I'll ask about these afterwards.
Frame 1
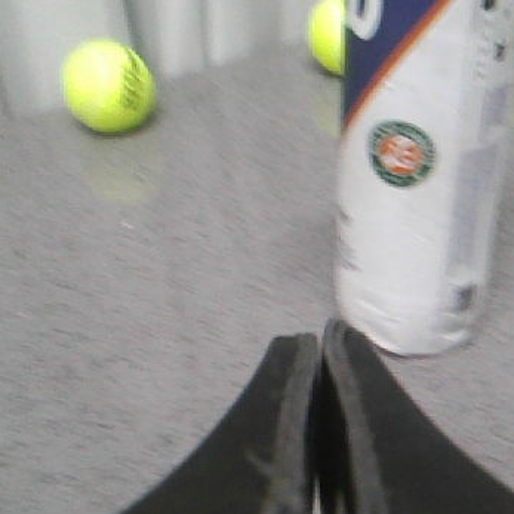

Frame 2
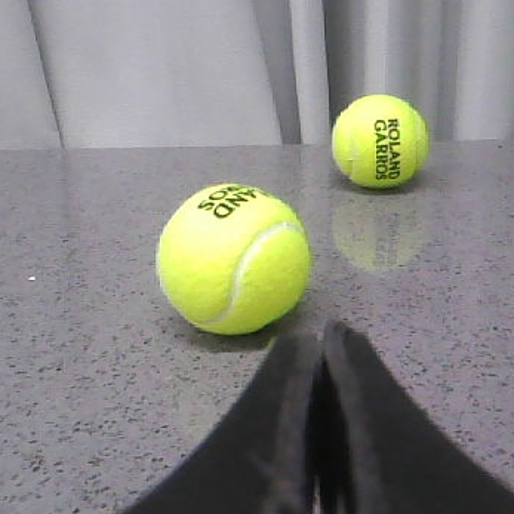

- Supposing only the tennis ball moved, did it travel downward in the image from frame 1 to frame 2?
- Yes.
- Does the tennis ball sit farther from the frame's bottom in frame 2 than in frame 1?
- No.
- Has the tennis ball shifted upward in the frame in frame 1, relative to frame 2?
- Yes.
